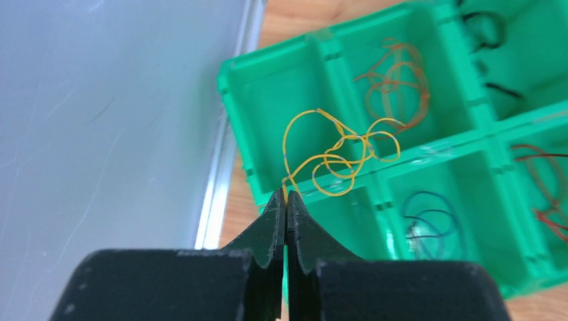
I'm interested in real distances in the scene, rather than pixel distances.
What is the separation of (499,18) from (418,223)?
0.893 feet

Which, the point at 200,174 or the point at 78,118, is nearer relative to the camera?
the point at 78,118

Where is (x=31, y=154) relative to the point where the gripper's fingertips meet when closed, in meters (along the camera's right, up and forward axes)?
(-0.133, 0.022, 0.000)

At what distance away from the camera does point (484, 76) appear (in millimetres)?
355

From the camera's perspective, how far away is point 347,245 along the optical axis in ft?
1.177

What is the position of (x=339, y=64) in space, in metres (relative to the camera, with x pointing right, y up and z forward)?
(0.051, 0.100, 0.293)

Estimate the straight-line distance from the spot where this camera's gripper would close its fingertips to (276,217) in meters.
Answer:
0.046

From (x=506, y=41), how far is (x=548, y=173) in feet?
0.557

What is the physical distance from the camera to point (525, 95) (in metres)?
0.346

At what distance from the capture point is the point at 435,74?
1.051 ft

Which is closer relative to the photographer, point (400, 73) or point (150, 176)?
point (150, 176)

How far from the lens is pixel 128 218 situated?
24.4cm

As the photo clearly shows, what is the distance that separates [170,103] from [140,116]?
0.150 feet

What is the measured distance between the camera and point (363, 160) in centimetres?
28.4

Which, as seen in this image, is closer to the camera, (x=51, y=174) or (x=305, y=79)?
(x=51, y=174)

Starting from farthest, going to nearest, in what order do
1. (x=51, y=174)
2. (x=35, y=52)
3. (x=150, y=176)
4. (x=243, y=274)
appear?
(x=150, y=176) → (x=51, y=174) → (x=35, y=52) → (x=243, y=274)

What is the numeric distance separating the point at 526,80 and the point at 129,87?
0.427m

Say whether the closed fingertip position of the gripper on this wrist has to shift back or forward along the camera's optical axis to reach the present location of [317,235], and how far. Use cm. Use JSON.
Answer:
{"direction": "back", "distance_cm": 6.0}

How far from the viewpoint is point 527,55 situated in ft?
1.106

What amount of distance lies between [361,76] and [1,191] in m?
0.345

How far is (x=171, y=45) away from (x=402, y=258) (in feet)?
0.959

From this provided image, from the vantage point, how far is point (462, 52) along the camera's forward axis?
11.29 inches

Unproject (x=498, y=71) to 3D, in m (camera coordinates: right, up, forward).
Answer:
(0.259, 0.114, 0.353)

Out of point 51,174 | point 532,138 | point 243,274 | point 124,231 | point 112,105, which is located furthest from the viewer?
point 532,138

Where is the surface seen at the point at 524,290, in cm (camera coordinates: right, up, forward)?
(24.1, -13.1, 29.4)

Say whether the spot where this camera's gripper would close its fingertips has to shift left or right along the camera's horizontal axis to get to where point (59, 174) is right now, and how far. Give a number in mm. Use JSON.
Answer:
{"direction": "left", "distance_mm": 134}

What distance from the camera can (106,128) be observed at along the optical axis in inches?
7.83
